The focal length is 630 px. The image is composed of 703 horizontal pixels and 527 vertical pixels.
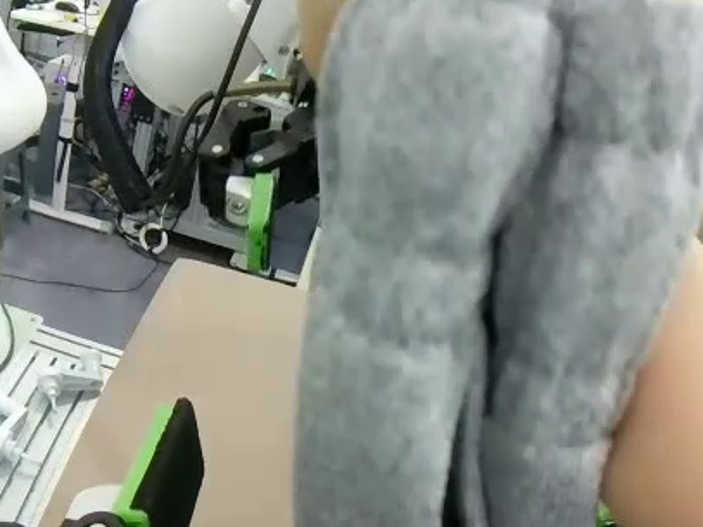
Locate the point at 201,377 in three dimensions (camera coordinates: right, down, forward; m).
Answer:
(-0.171, 0.130, 0.688)

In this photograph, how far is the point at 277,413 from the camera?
2.214ft

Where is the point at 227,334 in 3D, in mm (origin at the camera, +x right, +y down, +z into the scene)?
(-157, 89, 772)

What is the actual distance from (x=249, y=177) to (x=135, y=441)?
42.8 cm

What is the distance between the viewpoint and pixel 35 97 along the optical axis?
25.94 inches

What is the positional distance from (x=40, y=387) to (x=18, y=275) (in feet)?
5.167

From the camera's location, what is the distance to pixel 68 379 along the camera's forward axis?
0.769 m

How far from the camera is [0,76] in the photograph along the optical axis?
0.619 meters

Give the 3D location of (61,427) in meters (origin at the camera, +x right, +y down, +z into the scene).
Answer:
(-0.370, 0.211, 0.719)

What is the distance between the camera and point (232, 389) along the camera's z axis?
2.261 ft

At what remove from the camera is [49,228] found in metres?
2.407

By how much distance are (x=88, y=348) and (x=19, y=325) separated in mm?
112

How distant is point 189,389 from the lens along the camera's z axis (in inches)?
26.20

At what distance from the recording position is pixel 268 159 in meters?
0.246

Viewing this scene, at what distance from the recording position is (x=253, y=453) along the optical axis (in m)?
0.613

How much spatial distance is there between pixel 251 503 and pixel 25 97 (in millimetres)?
516
